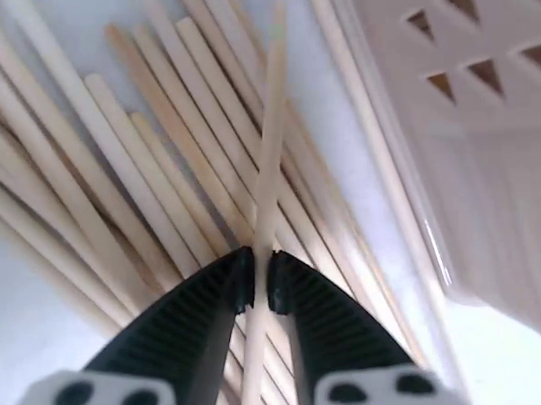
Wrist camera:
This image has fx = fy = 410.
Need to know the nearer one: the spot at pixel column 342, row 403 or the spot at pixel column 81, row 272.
the spot at pixel column 342, row 403
